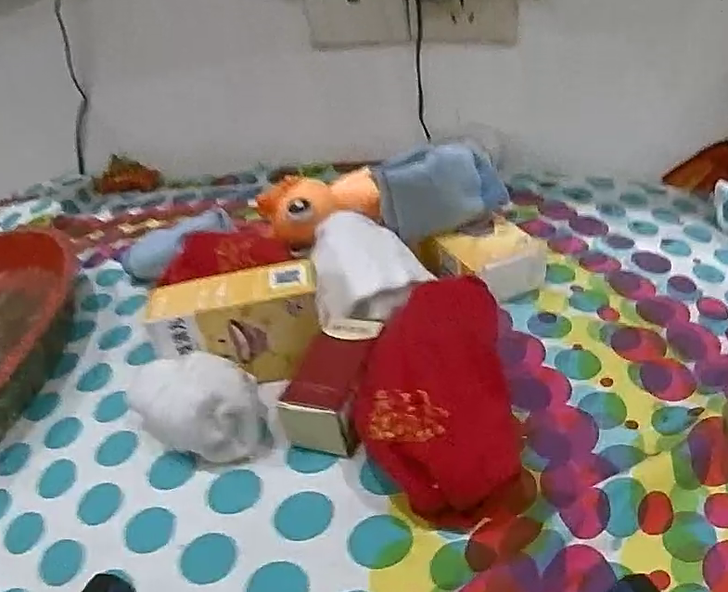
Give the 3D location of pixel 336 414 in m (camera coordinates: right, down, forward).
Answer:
(-0.011, 0.048, 0.230)

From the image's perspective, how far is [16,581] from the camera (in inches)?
8.03

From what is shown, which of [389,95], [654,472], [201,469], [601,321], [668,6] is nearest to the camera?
[654,472]

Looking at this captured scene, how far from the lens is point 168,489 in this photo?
0.242 meters

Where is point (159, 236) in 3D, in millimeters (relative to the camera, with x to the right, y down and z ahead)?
(-139, -45, 377)

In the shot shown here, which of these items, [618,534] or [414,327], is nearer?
[618,534]

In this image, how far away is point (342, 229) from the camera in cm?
32.0

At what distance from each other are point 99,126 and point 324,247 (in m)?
0.400

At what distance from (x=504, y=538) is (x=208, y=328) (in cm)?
16.4

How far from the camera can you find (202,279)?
0.289 m

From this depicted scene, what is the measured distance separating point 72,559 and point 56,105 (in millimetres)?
519

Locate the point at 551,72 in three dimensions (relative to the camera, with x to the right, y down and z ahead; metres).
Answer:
(0.147, -0.186, 0.422)

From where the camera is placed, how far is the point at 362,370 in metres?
0.249

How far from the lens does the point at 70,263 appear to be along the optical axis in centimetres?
36.5

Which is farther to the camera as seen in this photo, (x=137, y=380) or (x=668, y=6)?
(x=668, y=6)

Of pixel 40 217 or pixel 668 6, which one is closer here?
pixel 668 6

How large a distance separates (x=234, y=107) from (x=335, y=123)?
0.324 ft

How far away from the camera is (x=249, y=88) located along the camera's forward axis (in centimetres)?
49.9

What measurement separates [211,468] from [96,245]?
304 mm

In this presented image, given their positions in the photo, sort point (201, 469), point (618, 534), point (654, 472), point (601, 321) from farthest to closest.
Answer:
point (601, 321), point (201, 469), point (654, 472), point (618, 534)

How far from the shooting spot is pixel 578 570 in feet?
0.604

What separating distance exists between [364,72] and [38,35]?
359 millimetres

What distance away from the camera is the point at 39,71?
1.728 feet
